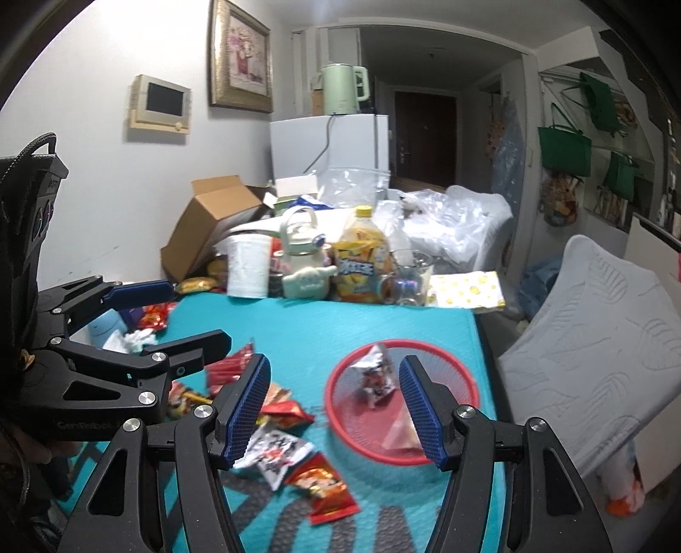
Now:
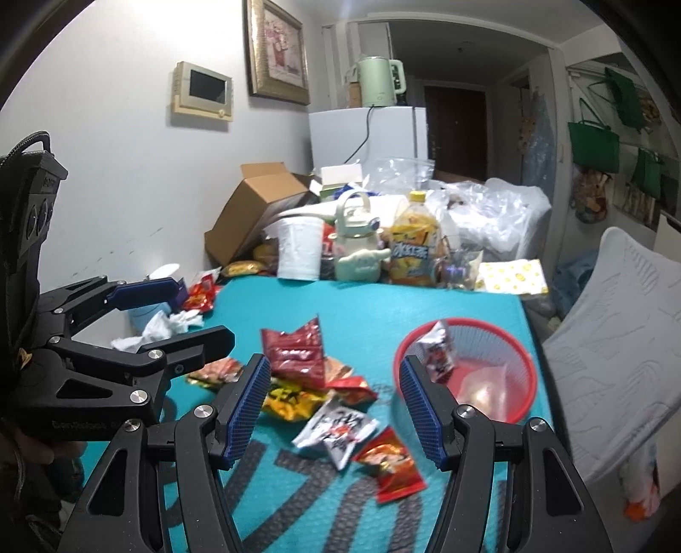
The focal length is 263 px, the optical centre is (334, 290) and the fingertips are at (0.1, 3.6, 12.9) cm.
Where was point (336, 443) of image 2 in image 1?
[268, 465]
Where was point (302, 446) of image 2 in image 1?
[239, 467]
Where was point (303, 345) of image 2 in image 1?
[238, 369]
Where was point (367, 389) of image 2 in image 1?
[299, 413]
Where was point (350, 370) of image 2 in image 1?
[288, 392]
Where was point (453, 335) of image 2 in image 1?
[392, 357]
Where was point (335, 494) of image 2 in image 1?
[272, 513]
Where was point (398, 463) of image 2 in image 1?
[329, 488]
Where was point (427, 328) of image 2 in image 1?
[363, 351]
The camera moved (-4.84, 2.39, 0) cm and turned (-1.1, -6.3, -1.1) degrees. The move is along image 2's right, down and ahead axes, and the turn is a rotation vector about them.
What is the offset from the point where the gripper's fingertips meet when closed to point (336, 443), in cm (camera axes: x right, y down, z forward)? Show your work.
Match in image 1: (268, 465)
Lens distortion: too large to triangulate
Depth ≈ 23.5 cm
Right of the camera ≈ 0.1 cm
Down from the camera ≈ 15.5 cm
Offset = (right, down, depth) - fingertips = (0.1, 15.5, 23.5) - (0.1, 3.6, 12.9) = (0.0, 11.9, 10.6) cm
Would the fingertips close on that exact spot? no
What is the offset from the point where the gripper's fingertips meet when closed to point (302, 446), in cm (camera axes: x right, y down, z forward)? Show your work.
Match in image 1: (239, 467)
Lens distortion: too large to triangulate
Depth ≈ 23.7 cm
Right of the camera ≈ -3.4 cm
Down from the camera ≈ 16.1 cm
Offset = (right, down, depth) - fingertips = (-3.4, 16.1, 23.7) - (0.1, 3.6, 12.9) = (-3.5, 12.5, 10.8) cm
Would the fingertips close on that exact spot? no
